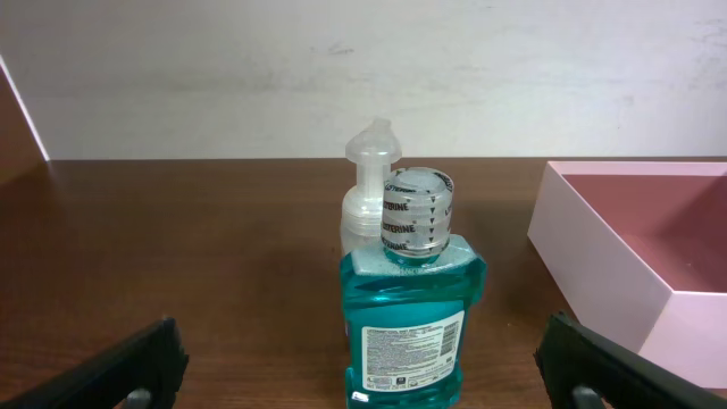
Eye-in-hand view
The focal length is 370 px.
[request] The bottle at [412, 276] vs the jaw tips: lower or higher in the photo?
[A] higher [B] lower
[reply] A
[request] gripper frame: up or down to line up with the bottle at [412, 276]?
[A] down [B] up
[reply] A
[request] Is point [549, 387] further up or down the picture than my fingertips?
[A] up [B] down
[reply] B
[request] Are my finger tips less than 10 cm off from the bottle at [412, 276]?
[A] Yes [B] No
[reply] A
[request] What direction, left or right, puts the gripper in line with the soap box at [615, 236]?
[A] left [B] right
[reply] B
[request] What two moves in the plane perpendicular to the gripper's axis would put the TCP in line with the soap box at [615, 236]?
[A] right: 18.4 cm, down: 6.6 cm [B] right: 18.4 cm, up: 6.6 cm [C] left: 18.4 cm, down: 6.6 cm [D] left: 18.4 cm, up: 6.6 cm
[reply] A
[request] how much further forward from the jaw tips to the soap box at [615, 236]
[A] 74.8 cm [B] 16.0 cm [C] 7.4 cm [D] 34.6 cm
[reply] B
